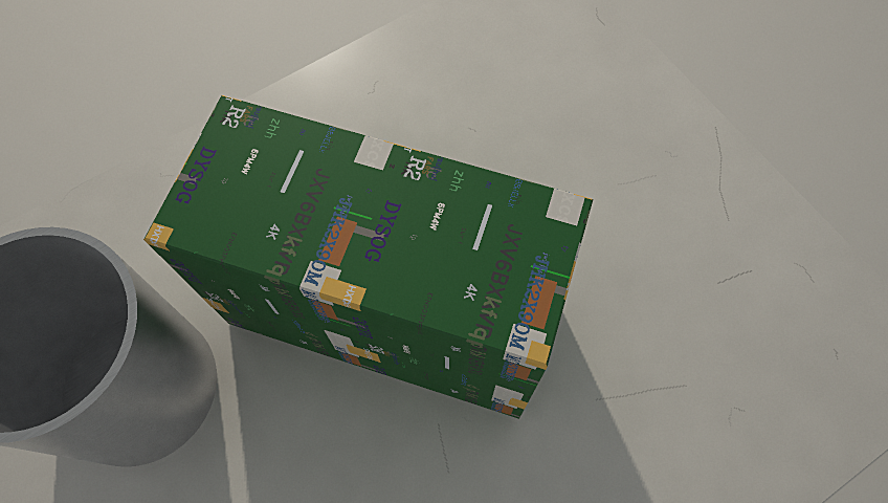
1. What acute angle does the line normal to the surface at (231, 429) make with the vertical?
around 0 degrees
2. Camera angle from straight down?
around 23 degrees
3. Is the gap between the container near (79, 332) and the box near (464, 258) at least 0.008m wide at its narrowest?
yes
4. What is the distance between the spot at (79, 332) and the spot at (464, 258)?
around 0.215m
